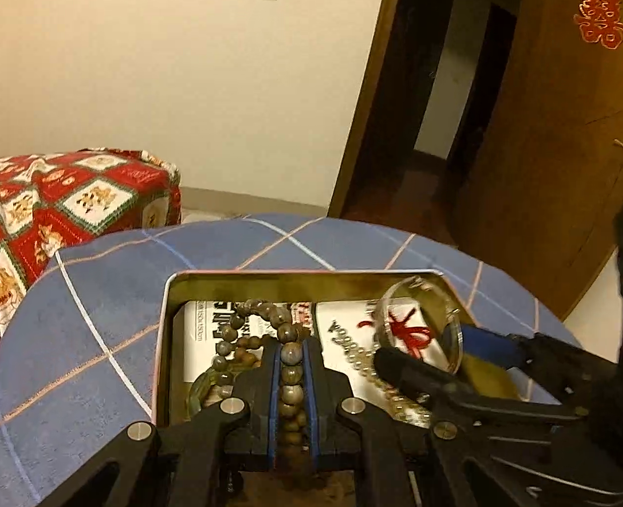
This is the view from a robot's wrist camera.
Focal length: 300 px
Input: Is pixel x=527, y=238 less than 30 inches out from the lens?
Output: no
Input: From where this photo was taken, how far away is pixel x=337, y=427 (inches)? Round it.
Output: 3 inches
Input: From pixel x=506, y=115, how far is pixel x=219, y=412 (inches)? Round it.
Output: 69 inches
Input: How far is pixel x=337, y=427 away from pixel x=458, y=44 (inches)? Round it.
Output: 131 inches
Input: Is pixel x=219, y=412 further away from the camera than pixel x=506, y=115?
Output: no
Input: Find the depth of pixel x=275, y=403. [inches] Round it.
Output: 3 inches
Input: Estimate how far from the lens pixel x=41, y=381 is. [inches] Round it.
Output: 4 inches
